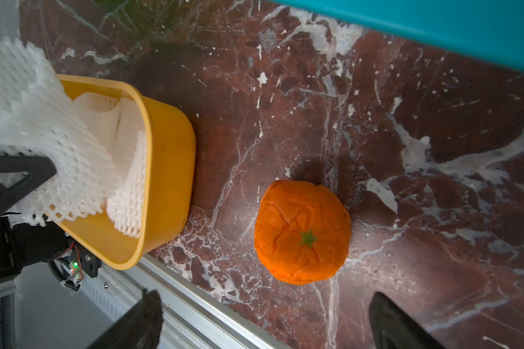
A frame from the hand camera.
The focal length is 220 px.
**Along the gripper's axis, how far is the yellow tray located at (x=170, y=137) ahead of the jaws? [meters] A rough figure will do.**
The yellow tray located at (x=170, y=137): 0.13 m.

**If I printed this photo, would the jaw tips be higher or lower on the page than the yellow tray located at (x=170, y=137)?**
In the photo, the jaw tips appear lower than the yellow tray located at (x=170, y=137).

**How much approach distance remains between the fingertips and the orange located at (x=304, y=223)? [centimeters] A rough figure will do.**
The orange located at (x=304, y=223) is 4 cm ahead.

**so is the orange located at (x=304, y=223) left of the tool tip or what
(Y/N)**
N

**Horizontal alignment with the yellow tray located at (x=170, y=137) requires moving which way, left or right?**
Left!

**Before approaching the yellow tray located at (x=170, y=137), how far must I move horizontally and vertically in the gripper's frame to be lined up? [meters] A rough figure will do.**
The gripper should go 0.08 m to the left and 0.03 m up.

